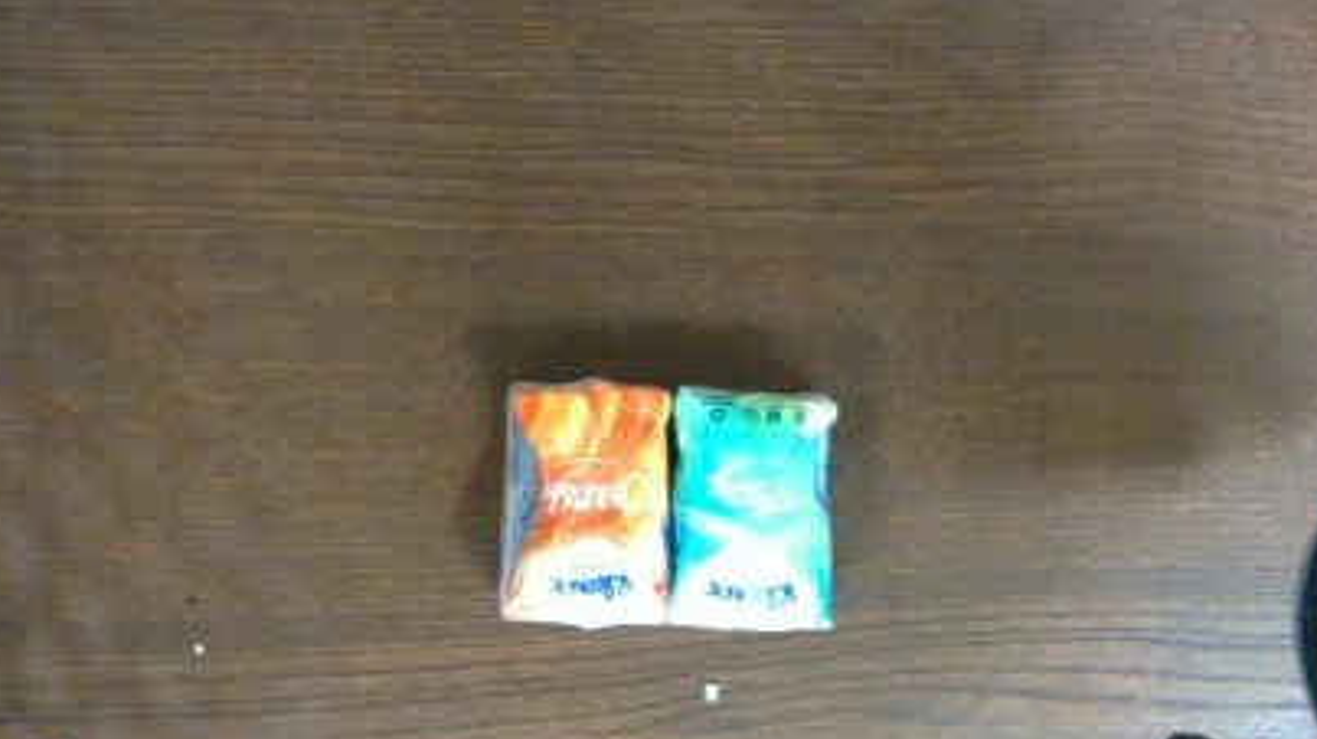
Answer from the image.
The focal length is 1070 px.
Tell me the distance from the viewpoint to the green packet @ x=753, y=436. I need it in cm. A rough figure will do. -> 32 cm
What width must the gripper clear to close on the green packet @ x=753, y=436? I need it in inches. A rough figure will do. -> 2 in
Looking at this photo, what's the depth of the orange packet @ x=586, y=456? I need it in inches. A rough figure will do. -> 13 in
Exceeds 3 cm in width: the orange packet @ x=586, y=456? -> yes
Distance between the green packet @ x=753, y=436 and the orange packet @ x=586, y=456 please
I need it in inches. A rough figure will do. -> 2 in
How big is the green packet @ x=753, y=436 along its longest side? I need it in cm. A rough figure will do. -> 7 cm
